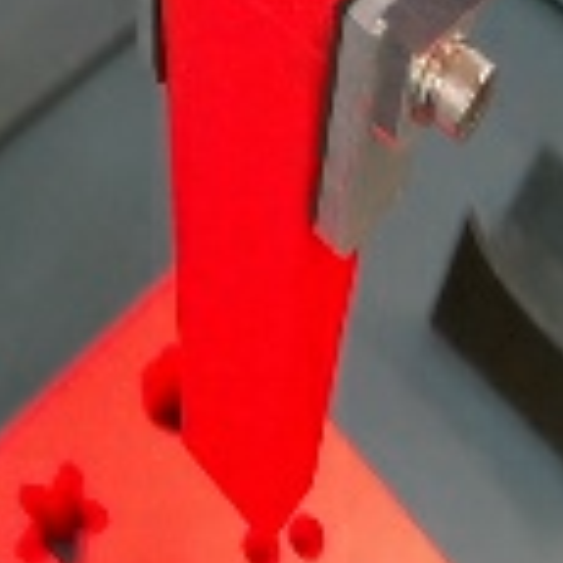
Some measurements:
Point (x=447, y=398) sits 43.0 centimetres from the camera.
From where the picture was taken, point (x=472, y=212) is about 39.3 centimetres away.
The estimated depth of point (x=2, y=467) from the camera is 33.6 centimetres.
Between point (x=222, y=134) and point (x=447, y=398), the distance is 31.2 centimetres.
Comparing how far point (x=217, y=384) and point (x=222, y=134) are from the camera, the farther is point (x=217, y=384).
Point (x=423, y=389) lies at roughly 43.2 centimetres from the camera.
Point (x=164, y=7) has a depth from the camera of 13.8 centimetres.
